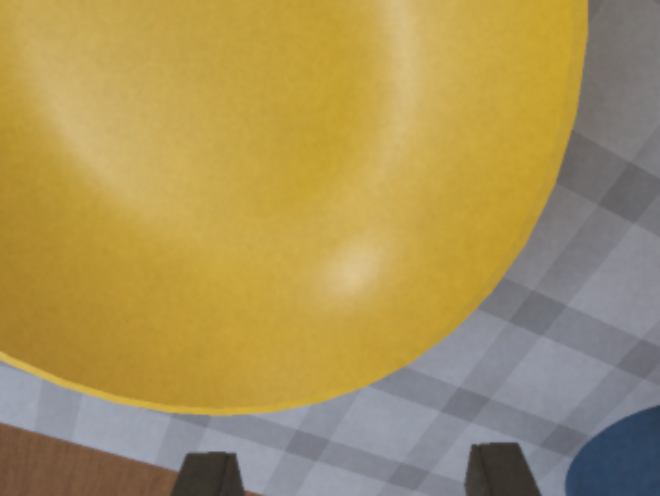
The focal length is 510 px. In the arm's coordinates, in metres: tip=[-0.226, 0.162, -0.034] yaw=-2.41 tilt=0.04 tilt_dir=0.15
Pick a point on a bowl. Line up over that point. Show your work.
Bowl: at (226, 165)
Going straight down, the gripper lands at: (357, 347)
Gap right in the image ≈ -0.037 m
Gap up in the image ≈ 0.048 m
Image right, in the arm's axes = (cos(yaw), sin(yaw)) = (cos(-2.41), sin(-2.41)) = (-0.744, -0.668)
Image up, in the arm's axes = (-sin(yaw), cos(yaw)) = (0.668, -0.744)
Move = gap right × image right + gap up × image up = -0.037 × (-0.744, -0.668) + 0.048 × (0.668, -0.744) = (0.060, -0.011) m
Target = tip + move = (-0.226, 0.162) + (0.060, -0.011) = (-0.166, 0.151) m
Distance to move = √(0.060² + (-0.011)²) = 0.061 m
Lined up already (within 0.02 m)? 0.061 ≥ 0.02, so no
